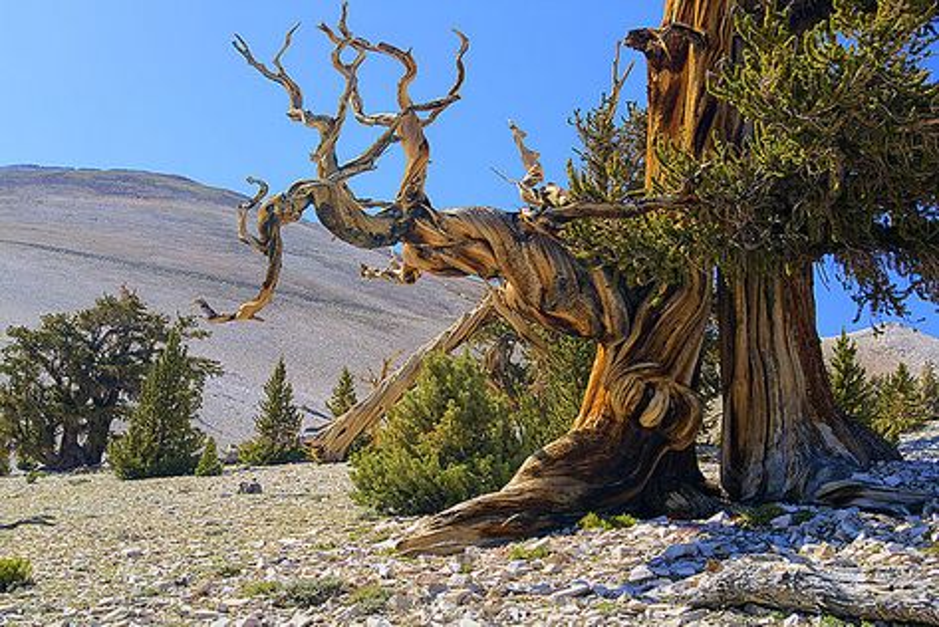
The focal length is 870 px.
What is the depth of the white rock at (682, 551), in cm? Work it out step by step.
Edges: (660, 554), (697, 547)
Real span ≈ 25.8 cm
Apparent span = √((697 − 660)² + (554 − 547)²) = 38 px
Depth = focal length × real span / apparent span = 870 × 25.8 / 38 = 590.7 cm
